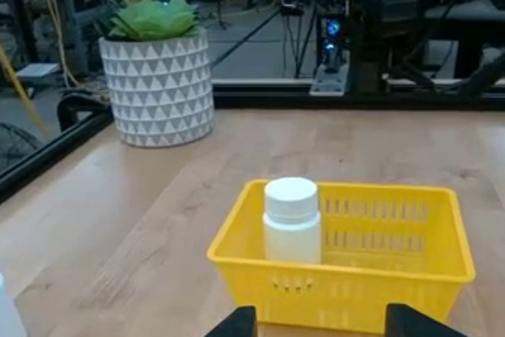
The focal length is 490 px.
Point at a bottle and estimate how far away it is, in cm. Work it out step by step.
Position in the image: (292, 221)
Endpoints: (263, 220), (320, 220)
Apparent size = 320 − 263 = 57 px
Real size ≈ 3.7 cm
Distance = focal length × real size / apparent size = 490 × 3.7 / 57 = 31.8 cm
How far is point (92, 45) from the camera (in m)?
4.320
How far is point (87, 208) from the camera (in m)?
0.478
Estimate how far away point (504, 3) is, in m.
1.068
